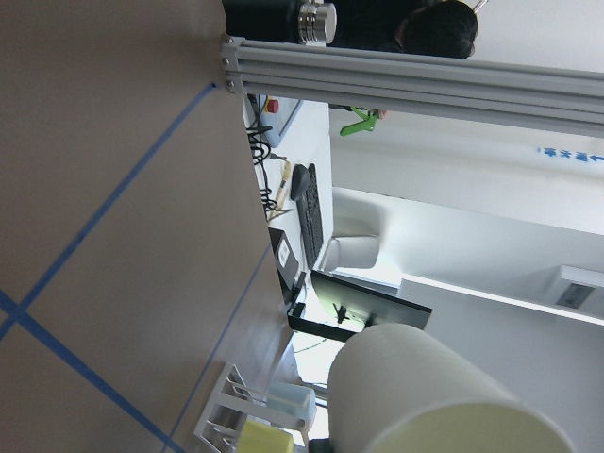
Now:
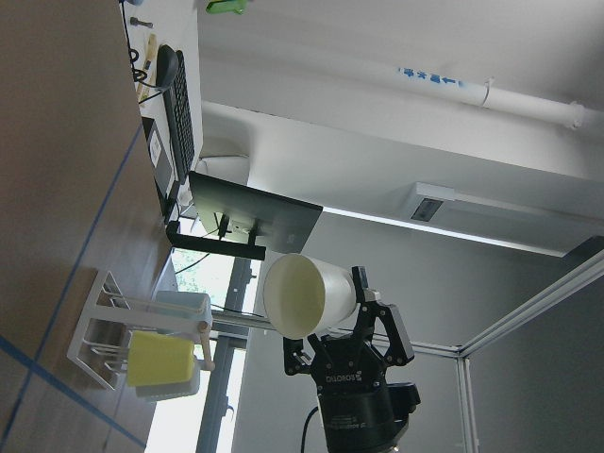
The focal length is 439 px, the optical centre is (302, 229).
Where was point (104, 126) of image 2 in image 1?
[237, 252]
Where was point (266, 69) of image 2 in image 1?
[398, 155]
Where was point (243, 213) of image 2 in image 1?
[358, 307]
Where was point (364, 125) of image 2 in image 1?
[498, 208]
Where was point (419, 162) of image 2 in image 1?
[563, 247]
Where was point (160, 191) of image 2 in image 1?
[286, 285]
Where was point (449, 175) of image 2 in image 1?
[602, 261]
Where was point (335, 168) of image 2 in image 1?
[467, 249]
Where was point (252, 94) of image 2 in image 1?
[383, 179]
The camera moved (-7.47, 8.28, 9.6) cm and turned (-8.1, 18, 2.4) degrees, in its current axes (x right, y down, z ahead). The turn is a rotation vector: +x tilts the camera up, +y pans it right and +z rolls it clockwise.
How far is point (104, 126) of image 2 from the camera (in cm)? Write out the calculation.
Same point in image 1: (237, 252)
Lens distortion: small
Without the rotation = (237, 252) rotated by (8.1, -18, -2.4) degrees = (83, 195)
Parallax in y = 195 − 126 = 69 px
Pixels from centre = 195 − 229 = -34 px
Depth = (focal length × move down − pixels from centre × move ahead) / parallax = (439 × 8.28 − (-34) × 9.6) / 69 = (3634.92 − (-326.4)) / 69 = 3961.32 / 69 = 57.4 cm
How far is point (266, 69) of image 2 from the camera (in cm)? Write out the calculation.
Same point in image 1: (398, 155)
Lens distortion: small
Without the rotation = (398, 155) rotated by (8.1, -18, -2.4) degrees = (255, 89)
Parallax in y = 89 − 69 = 20 px
Pixels from centre = 89 − 229 = -140 px
Depth = (focal length × move down − pixels from centre × move ahead) / parallax = (439 × 8.28 − (-140) × 9.6) / 20 = (3634.92 − (-1344)) / 20 = 4978.92 / 20 = 248.9 cm
